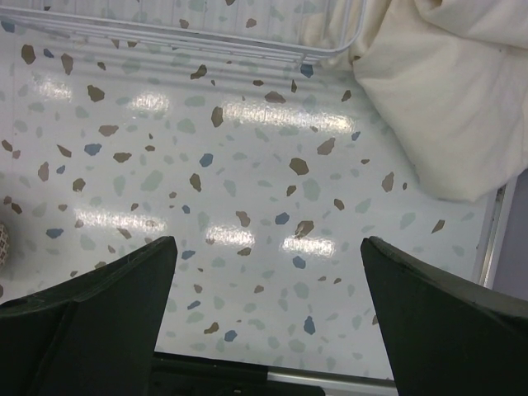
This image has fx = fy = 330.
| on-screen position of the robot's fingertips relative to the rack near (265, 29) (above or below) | Below. |
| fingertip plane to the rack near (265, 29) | 10 inches. |
